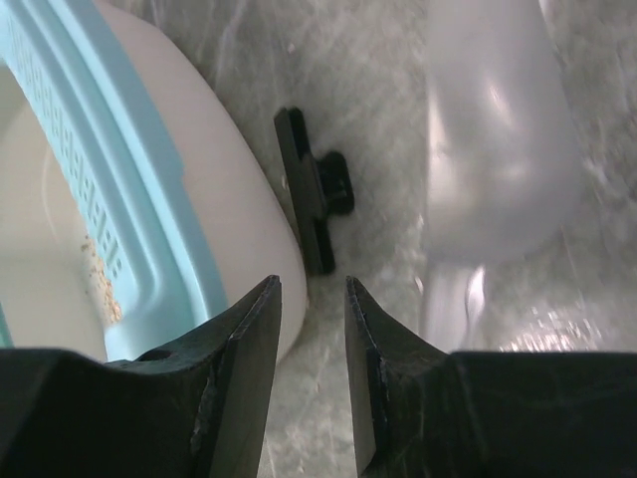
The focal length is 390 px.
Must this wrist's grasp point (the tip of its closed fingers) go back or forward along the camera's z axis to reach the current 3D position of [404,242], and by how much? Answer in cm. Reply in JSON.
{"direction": "forward", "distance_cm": 5.2}

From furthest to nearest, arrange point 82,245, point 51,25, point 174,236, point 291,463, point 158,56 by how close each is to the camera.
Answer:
point 82,245, point 291,463, point 158,56, point 51,25, point 174,236

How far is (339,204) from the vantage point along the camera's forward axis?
0.723 ft

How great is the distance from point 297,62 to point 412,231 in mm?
119

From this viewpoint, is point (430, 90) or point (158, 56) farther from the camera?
point (158, 56)

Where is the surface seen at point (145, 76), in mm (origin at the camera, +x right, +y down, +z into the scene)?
(-92, -82, 199)

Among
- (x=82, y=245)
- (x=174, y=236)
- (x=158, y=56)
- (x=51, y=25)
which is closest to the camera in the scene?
(x=174, y=236)

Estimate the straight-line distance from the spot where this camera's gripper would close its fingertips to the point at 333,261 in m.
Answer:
0.09

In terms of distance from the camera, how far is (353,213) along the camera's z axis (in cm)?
21.9

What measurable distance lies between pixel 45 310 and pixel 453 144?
1.854 ft

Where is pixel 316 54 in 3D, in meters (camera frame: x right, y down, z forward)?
(-0.006, -0.102, 0.217)

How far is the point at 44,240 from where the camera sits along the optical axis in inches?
19.07

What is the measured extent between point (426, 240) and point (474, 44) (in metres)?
0.09

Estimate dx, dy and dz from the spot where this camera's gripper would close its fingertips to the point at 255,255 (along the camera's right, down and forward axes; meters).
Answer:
(-0.030, -0.009, 0.047)

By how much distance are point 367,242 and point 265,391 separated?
4.47 inches

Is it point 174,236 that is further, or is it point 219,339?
point 174,236

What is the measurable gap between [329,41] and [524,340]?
17.7 cm

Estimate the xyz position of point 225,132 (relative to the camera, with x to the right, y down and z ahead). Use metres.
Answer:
(-0.058, -0.060, 0.226)

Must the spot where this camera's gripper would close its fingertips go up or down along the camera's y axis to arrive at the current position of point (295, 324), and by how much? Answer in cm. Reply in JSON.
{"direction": "down", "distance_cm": 3.4}

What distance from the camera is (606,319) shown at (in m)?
0.15

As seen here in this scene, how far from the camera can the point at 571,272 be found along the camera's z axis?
154mm

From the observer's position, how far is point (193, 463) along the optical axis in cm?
6.6

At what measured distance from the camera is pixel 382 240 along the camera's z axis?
8.25 inches

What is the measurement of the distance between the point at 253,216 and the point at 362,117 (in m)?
0.08

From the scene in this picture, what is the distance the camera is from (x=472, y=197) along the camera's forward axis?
0.17 meters

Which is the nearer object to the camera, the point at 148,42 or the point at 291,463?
the point at 148,42

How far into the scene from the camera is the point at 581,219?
0.15 meters
